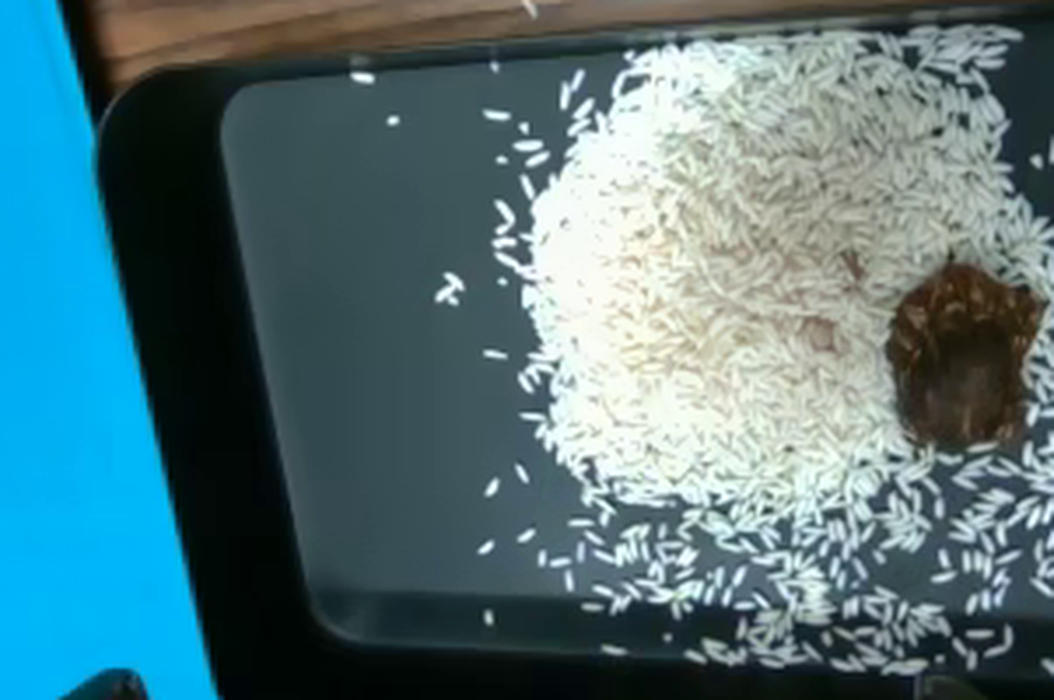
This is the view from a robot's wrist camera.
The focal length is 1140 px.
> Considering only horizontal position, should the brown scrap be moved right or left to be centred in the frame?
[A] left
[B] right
A
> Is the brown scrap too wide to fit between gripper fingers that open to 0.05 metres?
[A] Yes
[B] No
B
